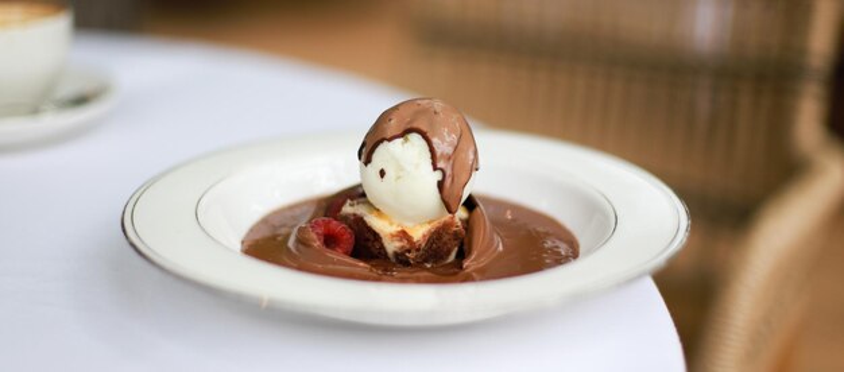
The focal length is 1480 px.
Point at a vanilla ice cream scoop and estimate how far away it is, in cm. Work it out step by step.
Pixel: (418, 161)
Endpoints: (397, 221), (440, 101)
Apparent size = sqrt((440 - 397)^2 + (221 - 101)^2) = 127 px
Actual size: about 6.2 cm
Depth = focal length * actual size / apparent size = 1480 * 6.2 / 127 = 72.3 cm
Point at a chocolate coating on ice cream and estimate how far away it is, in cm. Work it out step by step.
Pixel: (437, 139)
Endpoints: (384, 111), (473, 171)
Apparent size = sqrt((473 - 384)^2 + (171 - 111)^2) = 107 px
Actual size: about 5.2 cm
Depth = focal length * actual size / apparent size = 1480 * 5.2 / 107 = 71.9 cm
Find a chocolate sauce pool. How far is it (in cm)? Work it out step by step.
Pixel: (477, 258)
Endpoints: (243, 247), (577, 244)
Apparent size = sqrt((577 - 243)^2 + (247 - 244)^2) = 334 px
Actual size: about 16.4 cm
Depth = focal length * actual size / apparent size = 1480 * 16.4 / 334 = 72.7 cm
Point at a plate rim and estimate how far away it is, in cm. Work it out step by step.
Pixel: (409, 287)
Endpoints: (126, 235), (688, 231)
Apparent size = sqrt((688 - 126)^2 + (235 - 231)^2) = 562 px
Actual size: about 25.7 cm
Depth = focal length * actual size / apparent size = 1480 * 25.7 / 562 = 67.7 cm
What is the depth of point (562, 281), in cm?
64.3
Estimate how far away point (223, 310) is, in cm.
70.3
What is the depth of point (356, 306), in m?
0.621
